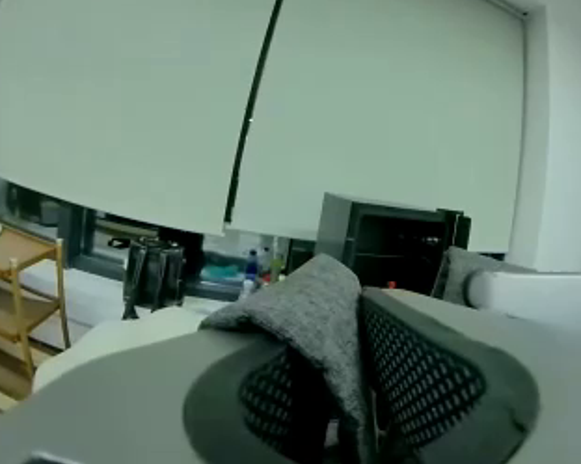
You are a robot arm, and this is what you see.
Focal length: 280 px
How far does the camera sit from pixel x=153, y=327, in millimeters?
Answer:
~1070 mm
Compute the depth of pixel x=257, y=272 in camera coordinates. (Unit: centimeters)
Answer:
~176.8 cm
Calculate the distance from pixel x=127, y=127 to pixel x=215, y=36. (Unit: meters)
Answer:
~0.584 m
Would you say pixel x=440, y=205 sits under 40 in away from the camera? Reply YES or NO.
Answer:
NO
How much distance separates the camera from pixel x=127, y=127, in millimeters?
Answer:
~1197 mm
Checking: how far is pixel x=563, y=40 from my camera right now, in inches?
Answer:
~41.1 in
